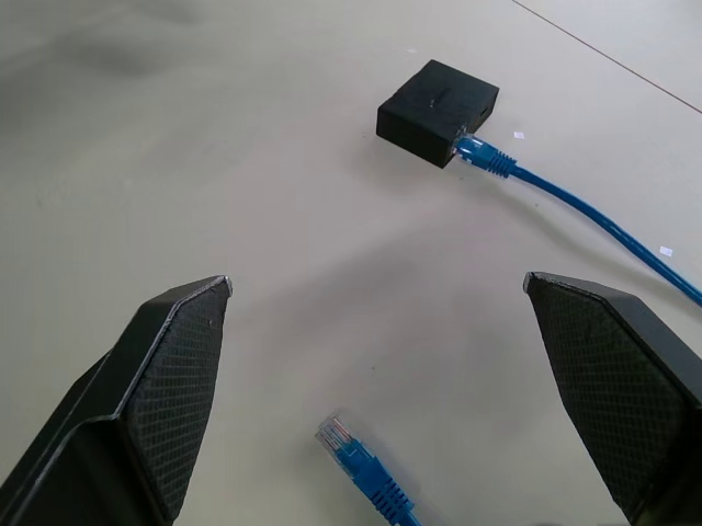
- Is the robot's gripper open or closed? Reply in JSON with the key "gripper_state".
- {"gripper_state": "open"}
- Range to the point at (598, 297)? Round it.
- The camera sees the point at (598, 297) at a depth of 8 cm.
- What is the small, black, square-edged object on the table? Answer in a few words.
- A small black box with a network port
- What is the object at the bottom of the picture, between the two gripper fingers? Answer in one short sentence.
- It is the end of a blue network cable with a clear plastic plug.
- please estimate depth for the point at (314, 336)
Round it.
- From the lens, the point at (314, 336) is about 16 cm away.
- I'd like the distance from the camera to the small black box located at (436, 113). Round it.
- From where the picture was taken, the small black box located at (436, 113) is about 21 cm away.
